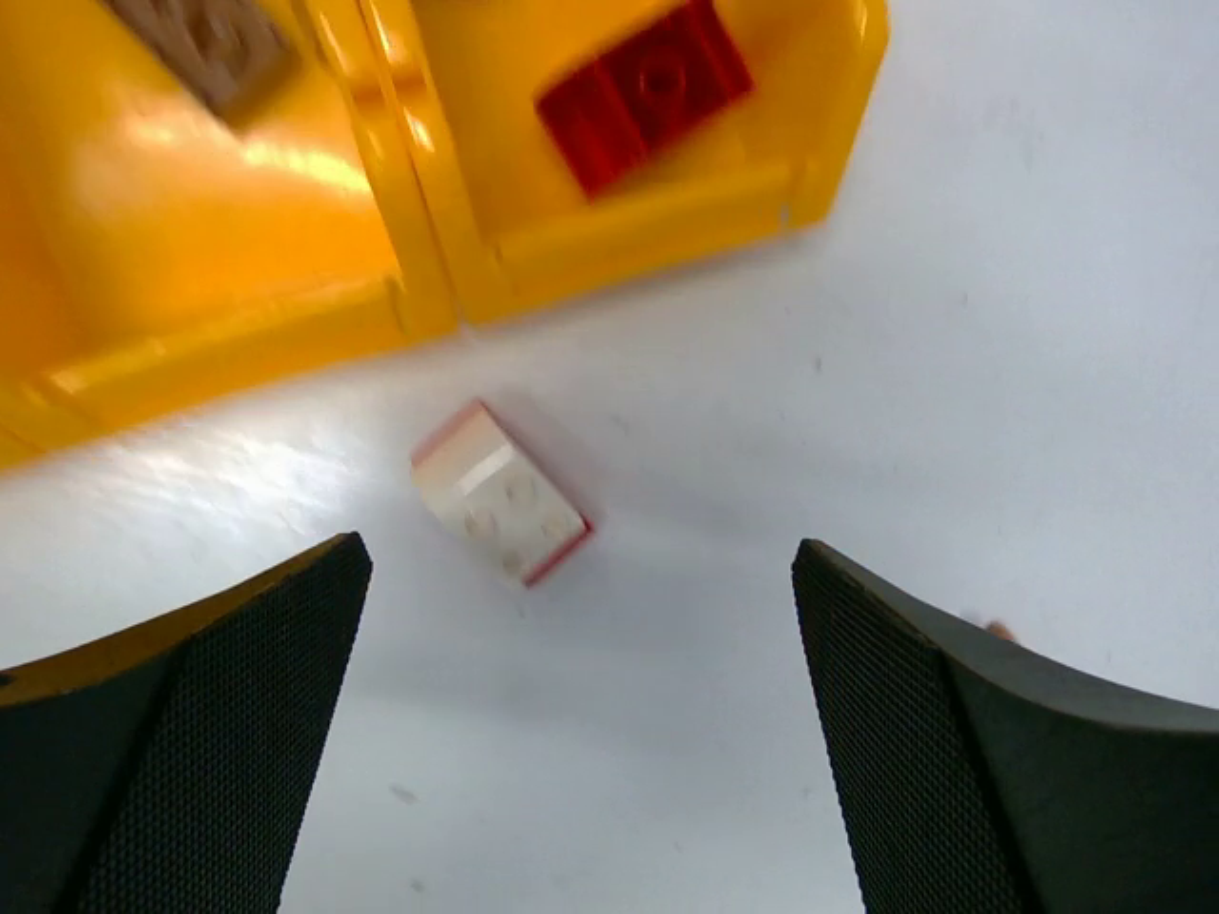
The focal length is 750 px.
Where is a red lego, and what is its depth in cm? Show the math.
Pixel: (658, 84)
Edges: (560, 149), (729, 36)
Apparent size = sqrt((729 - 560)**2 + (149 - 36)**2) = 203 px
Actual size ~ 5.7 cm
Distance = focal length * actual size / apparent size = 750 * 5.7 / 203 = 21.1 cm
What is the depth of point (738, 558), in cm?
28.6
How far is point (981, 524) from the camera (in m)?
0.304
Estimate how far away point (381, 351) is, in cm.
22.0
